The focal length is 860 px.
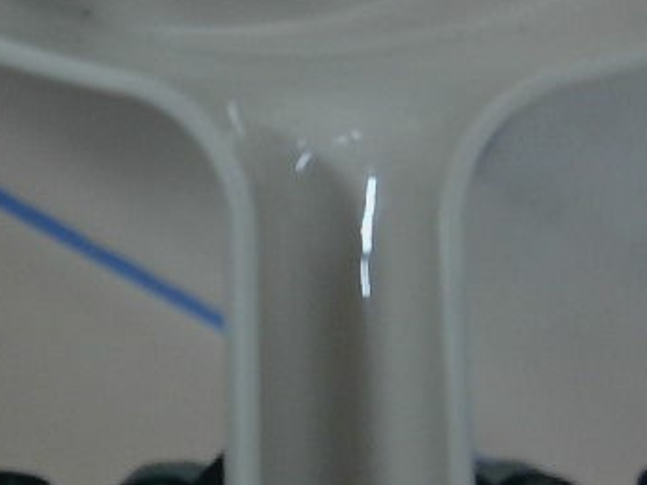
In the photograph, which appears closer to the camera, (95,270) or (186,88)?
(186,88)

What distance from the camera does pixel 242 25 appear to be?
0.633ft

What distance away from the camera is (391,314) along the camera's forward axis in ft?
0.41

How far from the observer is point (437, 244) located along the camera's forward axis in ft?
0.42

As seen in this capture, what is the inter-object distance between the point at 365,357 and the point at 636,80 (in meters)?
0.32

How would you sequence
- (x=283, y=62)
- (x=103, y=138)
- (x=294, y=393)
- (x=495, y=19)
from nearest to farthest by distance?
1. (x=294, y=393)
2. (x=283, y=62)
3. (x=495, y=19)
4. (x=103, y=138)

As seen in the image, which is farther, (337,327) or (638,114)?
(638,114)

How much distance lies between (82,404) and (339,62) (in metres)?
0.31

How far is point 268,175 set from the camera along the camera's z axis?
13.0 cm

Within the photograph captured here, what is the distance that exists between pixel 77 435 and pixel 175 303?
8.5 centimetres

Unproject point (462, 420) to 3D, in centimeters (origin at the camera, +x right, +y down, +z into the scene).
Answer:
(1.9, 2.4, 11.9)

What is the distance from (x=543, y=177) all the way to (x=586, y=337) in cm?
8.1

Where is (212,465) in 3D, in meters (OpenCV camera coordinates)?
(-0.015, 0.030, 0.115)

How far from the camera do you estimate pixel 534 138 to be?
405mm

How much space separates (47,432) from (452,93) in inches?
13.40

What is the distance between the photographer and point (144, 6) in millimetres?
191

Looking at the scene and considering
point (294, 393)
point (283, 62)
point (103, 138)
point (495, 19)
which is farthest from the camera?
point (103, 138)

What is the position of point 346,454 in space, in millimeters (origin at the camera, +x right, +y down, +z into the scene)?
(3, 29, 119)

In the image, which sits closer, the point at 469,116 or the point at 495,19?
the point at 469,116

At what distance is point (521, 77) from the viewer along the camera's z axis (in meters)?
0.14

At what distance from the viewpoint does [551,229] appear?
0.41 m

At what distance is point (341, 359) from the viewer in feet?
0.41

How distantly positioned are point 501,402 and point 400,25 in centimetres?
27.8
